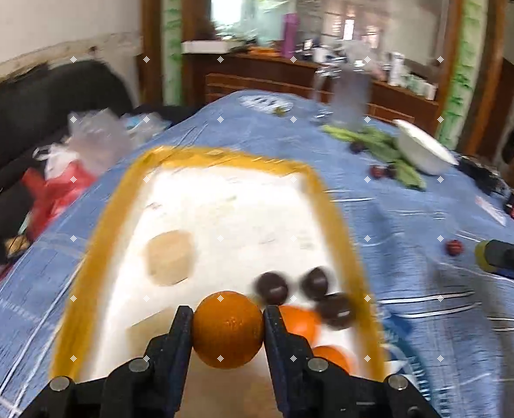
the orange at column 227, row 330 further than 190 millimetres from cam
no

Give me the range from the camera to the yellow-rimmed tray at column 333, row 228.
235 millimetres

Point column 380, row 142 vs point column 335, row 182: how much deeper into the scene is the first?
134 millimetres

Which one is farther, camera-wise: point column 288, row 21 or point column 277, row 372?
point column 288, row 21

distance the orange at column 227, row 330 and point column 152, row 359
34 millimetres

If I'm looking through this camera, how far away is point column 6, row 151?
567 millimetres

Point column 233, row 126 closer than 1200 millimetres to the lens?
yes

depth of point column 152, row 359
72 millimetres

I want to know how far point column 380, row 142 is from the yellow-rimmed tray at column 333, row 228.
347 millimetres

